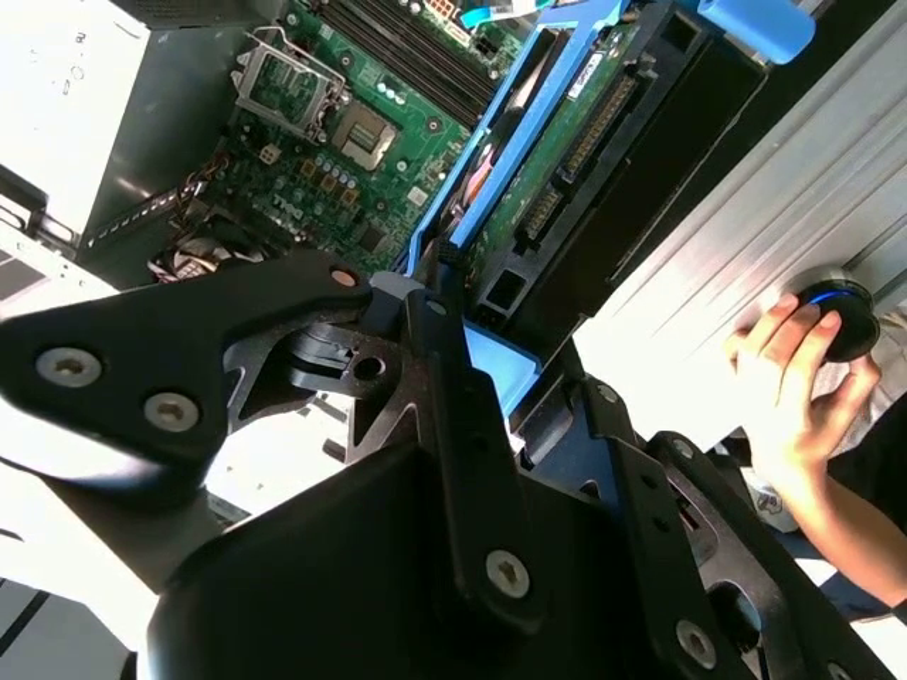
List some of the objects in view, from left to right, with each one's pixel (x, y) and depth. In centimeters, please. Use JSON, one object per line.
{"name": "green circuit board", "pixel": [359, 193], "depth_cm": 43.8}
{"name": "green circuit board", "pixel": [526, 193], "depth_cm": 13.4}

